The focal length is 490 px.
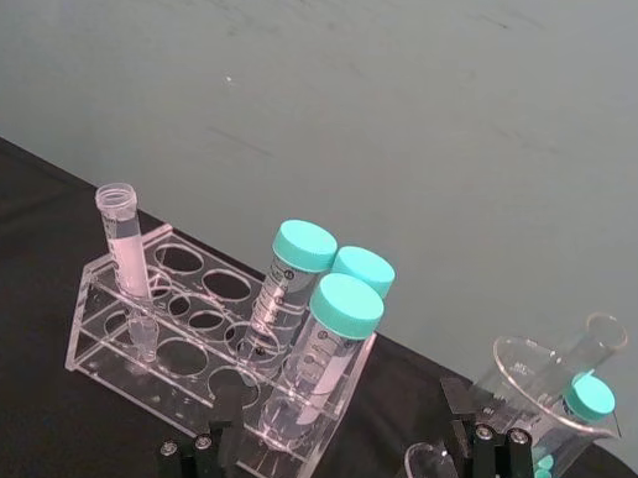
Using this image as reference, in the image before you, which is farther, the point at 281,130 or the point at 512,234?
the point at 281,130

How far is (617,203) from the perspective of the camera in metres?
0.665

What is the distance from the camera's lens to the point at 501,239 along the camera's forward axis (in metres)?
0.733

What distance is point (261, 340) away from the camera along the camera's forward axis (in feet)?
0.932

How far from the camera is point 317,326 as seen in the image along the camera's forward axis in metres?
0.234

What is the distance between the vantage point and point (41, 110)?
0.890 metres

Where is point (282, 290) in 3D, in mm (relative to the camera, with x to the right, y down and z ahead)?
(-20, 29, 271)

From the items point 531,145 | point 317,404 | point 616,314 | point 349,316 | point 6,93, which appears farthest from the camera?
point 6,93

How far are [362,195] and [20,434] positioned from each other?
0.600 m

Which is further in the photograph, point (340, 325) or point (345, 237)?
point (345, 237)

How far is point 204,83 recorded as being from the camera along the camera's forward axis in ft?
2.571

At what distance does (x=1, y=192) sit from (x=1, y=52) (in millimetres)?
623

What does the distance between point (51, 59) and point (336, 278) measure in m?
0.842

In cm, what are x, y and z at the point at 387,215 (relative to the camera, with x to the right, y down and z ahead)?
(10.9, -3.7, 77.6)

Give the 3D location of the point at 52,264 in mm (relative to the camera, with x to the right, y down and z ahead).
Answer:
(-198, 19, 359)

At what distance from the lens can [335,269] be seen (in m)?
0.262

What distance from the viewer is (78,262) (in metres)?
0.373

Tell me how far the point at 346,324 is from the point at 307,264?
0.048 m

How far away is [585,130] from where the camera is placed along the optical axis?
2.114ft

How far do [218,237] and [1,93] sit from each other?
0.494 metres

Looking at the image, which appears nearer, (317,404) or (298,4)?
(317,404)

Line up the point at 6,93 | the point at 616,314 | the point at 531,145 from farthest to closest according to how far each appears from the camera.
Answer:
the point at 6,93, the point at 616,314, the point at 531,145

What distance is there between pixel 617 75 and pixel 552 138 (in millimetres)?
106
